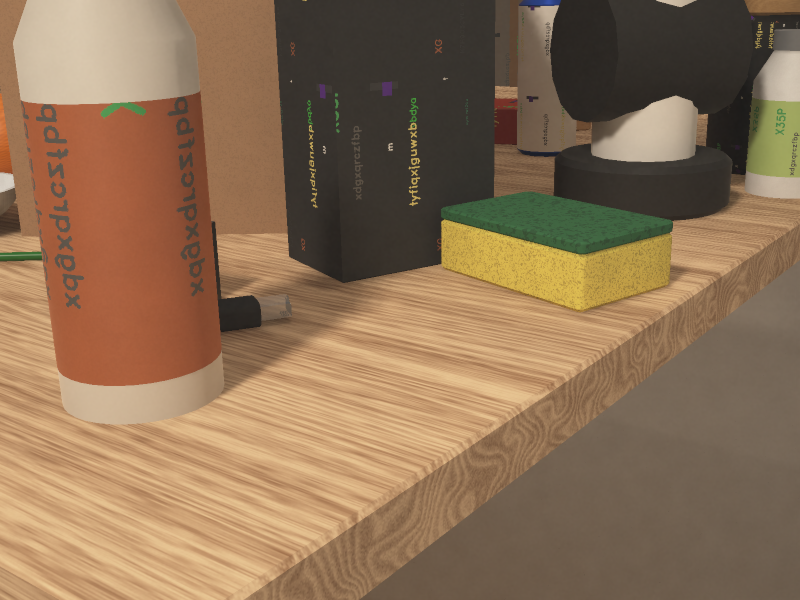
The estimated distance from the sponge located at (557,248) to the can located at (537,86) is 43 cm.
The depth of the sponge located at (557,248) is 47 cm.
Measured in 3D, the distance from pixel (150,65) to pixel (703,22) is 41 cm.
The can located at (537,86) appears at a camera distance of 86 cm.
